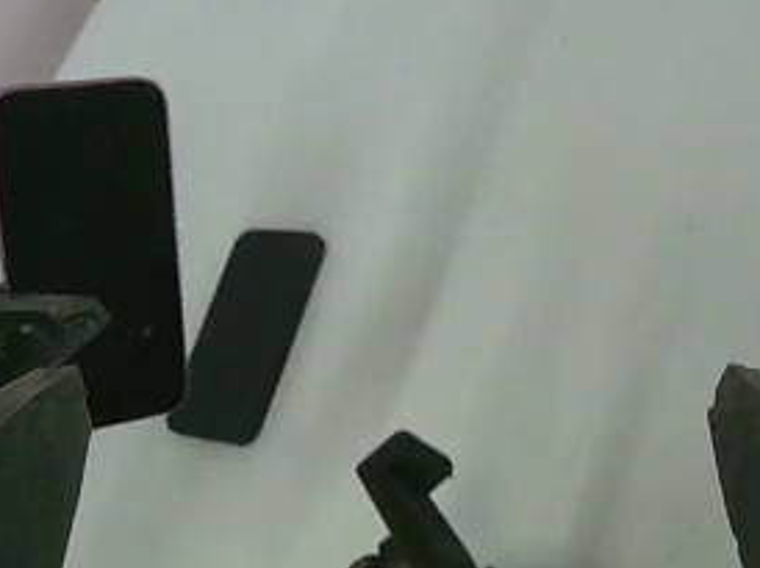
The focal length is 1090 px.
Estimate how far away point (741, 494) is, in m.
0.137
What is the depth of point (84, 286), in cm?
43.6
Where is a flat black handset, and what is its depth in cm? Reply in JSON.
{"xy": [251, 333], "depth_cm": 69.7}
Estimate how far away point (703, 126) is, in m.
0.633
